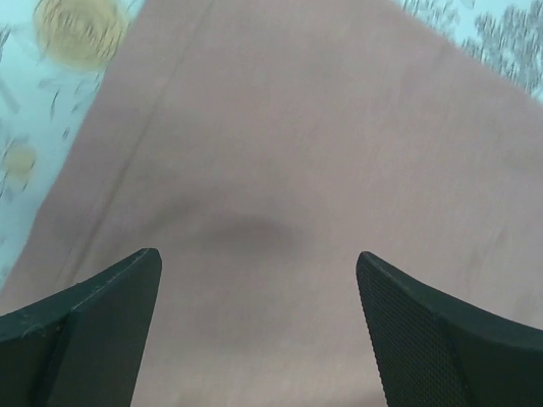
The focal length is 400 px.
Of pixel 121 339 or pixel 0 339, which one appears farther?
pixel 121 339

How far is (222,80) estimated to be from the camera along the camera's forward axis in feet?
0.612

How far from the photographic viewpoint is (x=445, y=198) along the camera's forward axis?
21.4 cm

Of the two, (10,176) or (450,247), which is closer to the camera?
(10,176)

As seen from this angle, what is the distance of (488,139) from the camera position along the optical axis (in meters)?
0.215

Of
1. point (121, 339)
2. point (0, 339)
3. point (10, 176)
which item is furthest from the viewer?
point (10, 176)

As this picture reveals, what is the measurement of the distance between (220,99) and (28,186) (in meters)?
0.096

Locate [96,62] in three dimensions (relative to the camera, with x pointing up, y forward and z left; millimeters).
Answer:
(63, 176, 78)

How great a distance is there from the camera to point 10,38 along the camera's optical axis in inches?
6.63

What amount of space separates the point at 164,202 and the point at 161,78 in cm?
5.7

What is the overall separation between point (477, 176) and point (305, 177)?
9.5 centimetres

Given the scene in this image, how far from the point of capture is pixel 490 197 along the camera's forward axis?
0.718ft

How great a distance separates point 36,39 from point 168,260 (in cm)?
11.4

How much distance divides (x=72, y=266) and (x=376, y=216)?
0.151 meters

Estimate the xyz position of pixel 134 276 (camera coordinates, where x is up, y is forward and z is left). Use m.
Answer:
(-0.022, 0.121, 0.042)

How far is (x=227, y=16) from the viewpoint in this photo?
7.24 inches

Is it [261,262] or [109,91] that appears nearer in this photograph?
[109,91]

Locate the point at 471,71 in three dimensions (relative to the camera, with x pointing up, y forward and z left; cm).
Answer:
(6.8, 20.9, -10.3)

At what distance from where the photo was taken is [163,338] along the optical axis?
19.4cm

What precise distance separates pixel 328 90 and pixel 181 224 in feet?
0.316

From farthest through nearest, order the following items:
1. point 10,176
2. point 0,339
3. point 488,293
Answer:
1. point 488,293
2. point 10,176
3. point 0,339

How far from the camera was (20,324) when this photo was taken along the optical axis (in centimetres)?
7.7

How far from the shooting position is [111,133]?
180 mm
